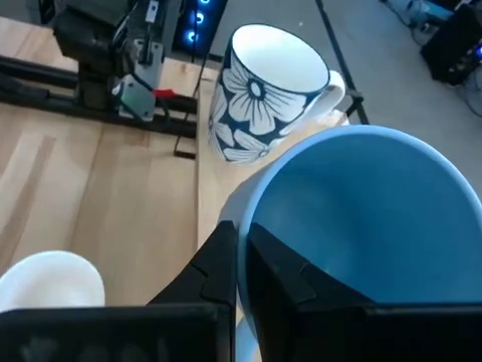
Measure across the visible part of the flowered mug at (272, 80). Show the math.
Actual size ≈ 11.8 cm
Endpoints: (211, 143), (308, 45)
Size in the image = √((308 − 211)² + (143 − 45)²) = 138 px
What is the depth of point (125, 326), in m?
0.04
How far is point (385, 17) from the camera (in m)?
3.42
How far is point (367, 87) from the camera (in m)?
2.46
